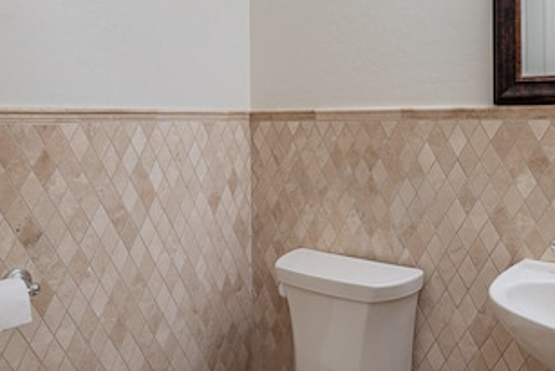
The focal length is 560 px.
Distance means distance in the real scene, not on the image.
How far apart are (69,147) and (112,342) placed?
1.76 feet

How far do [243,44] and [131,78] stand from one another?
482 millimetres

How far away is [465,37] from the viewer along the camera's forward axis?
4.69 feet

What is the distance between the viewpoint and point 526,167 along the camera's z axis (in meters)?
1.36

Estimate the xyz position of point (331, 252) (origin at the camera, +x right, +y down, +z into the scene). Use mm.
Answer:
(172, 200, 1761)

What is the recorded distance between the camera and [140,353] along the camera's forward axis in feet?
5.38

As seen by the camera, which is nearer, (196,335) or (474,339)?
(474,339)

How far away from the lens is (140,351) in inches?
64.5

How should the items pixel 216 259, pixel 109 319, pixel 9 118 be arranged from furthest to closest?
1. pixel 216 259
2. pixel 109 319
3. pixel 9 118

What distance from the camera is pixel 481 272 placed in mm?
1472

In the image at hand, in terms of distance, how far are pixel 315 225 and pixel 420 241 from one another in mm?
354

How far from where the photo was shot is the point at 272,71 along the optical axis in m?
1.85

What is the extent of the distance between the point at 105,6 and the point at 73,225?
1.88ft

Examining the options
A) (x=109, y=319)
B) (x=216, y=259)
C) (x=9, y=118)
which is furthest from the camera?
(x=216, y=259)

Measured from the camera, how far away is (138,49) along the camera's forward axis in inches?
60.9

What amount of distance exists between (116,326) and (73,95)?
24.6 inches

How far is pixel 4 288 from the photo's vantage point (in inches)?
48.2

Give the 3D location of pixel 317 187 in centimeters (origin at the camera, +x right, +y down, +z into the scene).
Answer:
(13, 0, 176)

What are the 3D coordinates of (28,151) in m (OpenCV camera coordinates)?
(-0.58, -0.09, 1.34)

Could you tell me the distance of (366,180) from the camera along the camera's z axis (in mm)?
1655

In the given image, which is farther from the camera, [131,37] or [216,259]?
[216,259]

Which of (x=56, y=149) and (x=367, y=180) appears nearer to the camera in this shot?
(x=56, y=149)

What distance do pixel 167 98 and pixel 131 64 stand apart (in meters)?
0.16
